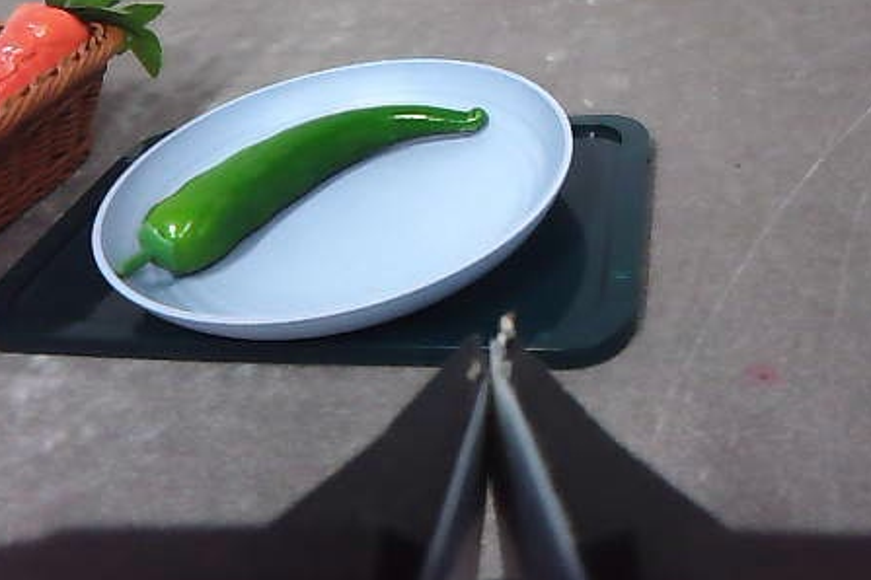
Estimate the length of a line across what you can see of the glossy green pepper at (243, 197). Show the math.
Actual size ≈ 14.8 cm
Edges: (130, 255), (428, 105)
Size in the image = √((428 − 130)² + (255 − 105)²) = 334 px
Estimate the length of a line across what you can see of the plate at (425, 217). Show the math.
Actual size ≈ 18.9 cm
Edges: (98, 264), (572, 138)
Size in the image = √((572 − 98)² + (264 − 138)²) = 490 px
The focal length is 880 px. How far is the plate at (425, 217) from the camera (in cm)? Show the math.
Depth = focal length × actual size ÷ size in the image = 880 × 18.9 ÷ 490 = 33.9 cm
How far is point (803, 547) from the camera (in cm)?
5.7
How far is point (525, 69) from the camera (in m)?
0.497
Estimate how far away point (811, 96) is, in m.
0.422
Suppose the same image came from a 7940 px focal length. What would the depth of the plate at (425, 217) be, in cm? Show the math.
Depth = focal length × actual size ÷ size in the image = 7940 × 18.9 ÷ 490 = 306.3 cm
